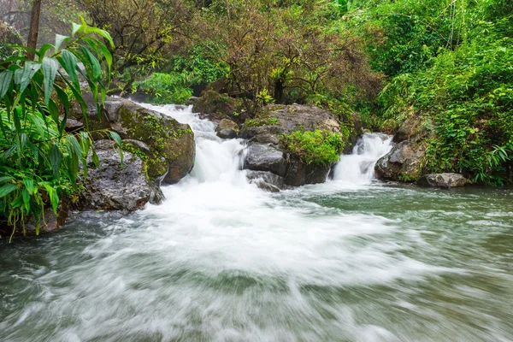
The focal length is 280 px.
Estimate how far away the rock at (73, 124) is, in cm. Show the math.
Edges: (64, 125), (84, 125)
True size ~ 32.5 cm
Size in pixels = 84 - 64 = 20 px
Distance = focal length * true size / size in pixels = 280 * 32.5 / 20 = 455.0 cm
